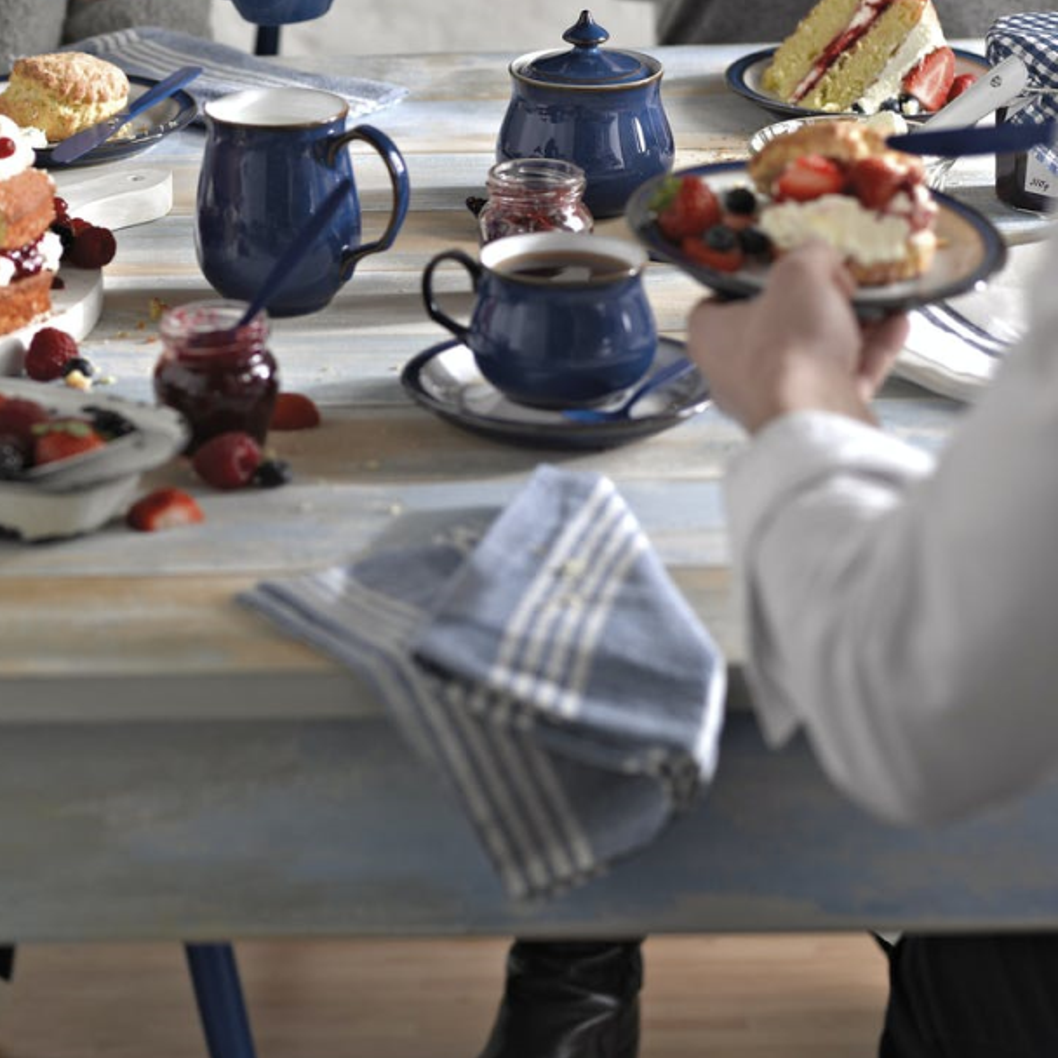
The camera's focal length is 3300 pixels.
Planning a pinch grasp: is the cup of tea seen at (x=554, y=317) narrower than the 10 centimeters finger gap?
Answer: No.
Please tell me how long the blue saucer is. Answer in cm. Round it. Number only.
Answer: 16
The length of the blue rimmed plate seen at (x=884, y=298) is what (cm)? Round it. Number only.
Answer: 19
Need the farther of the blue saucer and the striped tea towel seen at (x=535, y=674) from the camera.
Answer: blue saucer
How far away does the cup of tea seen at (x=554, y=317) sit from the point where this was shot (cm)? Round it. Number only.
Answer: 177
